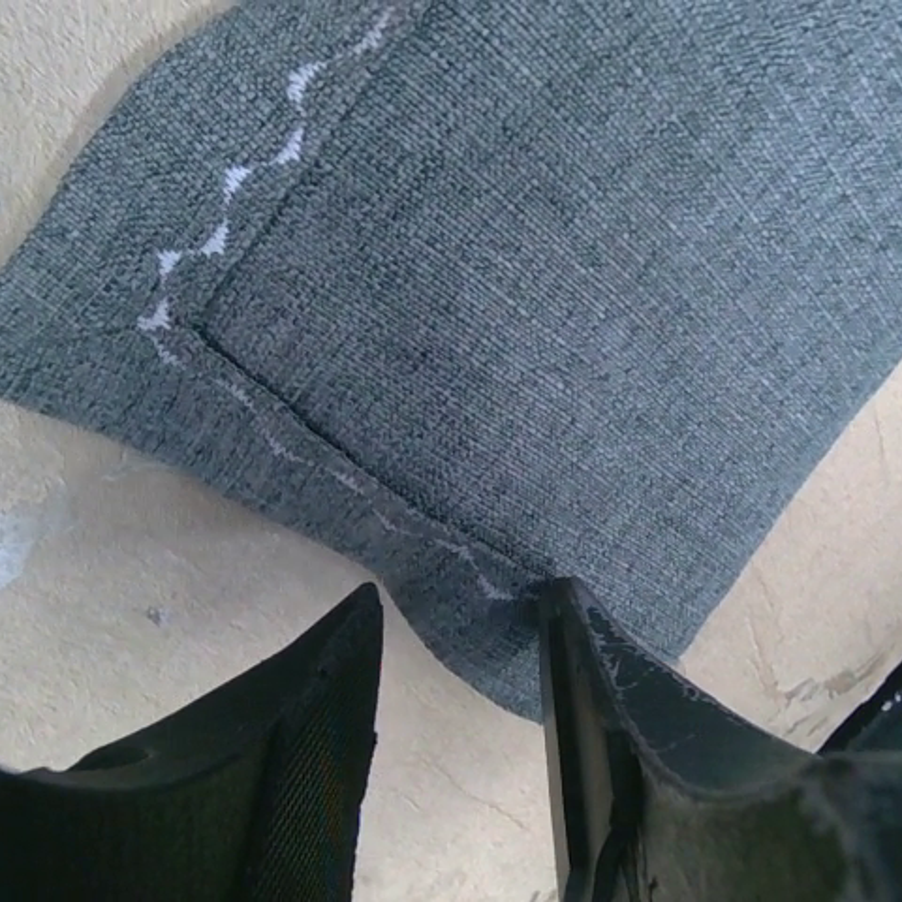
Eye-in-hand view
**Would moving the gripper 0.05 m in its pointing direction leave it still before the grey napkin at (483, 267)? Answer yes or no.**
No

